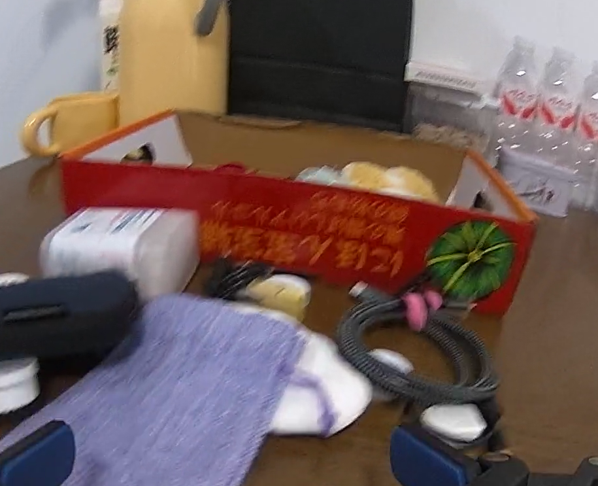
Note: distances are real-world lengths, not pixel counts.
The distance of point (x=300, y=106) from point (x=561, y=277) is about 41 cm.
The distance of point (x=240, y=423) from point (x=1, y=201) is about 39 cm.
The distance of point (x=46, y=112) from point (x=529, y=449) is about 60 cm.
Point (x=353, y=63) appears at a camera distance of 62 cm.
